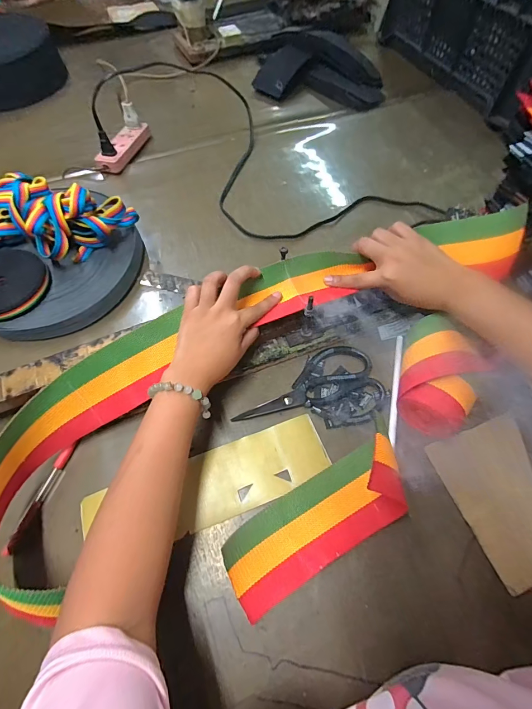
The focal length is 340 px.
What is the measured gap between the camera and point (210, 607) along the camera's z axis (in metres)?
0.34

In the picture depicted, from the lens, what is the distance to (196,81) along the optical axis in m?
0.81

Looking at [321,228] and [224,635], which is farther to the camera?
[321,228]

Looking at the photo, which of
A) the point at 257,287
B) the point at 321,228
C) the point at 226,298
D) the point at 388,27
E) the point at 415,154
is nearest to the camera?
the point at 226,298

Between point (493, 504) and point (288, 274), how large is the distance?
35.5 cm

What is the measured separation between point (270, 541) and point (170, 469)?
0.14 meters

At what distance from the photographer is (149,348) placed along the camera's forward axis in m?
0.41

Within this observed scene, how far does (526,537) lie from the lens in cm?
36.4

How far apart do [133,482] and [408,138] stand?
787mm

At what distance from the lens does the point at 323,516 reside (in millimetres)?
371

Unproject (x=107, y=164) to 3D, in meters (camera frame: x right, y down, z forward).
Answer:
(-0.283, -0.339, 0.605)

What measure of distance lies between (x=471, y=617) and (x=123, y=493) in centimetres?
35.1

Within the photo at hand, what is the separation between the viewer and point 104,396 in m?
0.39

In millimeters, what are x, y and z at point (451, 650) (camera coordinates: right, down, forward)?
(173, 277, 318)

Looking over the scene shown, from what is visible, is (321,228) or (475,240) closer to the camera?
(475,240)

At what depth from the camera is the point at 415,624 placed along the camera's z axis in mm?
329

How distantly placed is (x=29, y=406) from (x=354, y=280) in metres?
0.38

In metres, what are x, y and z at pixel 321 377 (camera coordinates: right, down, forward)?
(0.071, 0.029, 0.441)

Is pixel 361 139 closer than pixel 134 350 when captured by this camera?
No

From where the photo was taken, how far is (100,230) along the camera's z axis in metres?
0.46

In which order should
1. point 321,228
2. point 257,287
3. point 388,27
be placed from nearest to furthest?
point 257,287
point 321,228
point 388,27

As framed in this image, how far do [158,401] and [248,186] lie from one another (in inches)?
17.93

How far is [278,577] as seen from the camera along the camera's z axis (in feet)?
1.13
